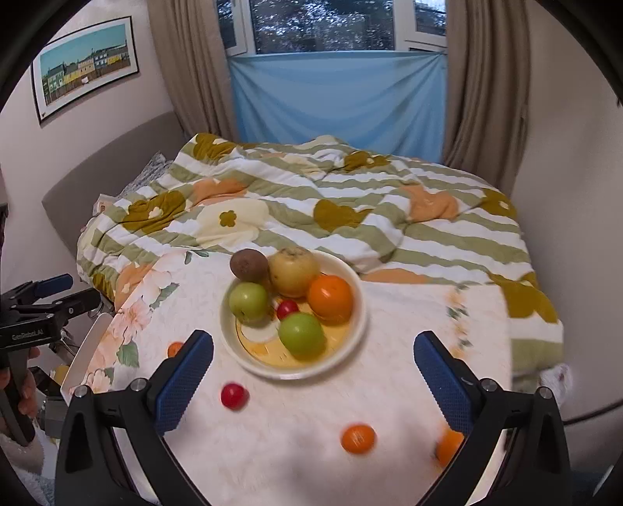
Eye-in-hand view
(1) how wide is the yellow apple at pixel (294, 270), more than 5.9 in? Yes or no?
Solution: no
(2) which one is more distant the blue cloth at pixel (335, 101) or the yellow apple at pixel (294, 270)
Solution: the blue cloth
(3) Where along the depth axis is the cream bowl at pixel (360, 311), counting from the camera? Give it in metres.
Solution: 0.29 m
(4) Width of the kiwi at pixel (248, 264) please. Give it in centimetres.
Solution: 5 cm
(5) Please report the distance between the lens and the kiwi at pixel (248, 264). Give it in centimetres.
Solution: 30 cm
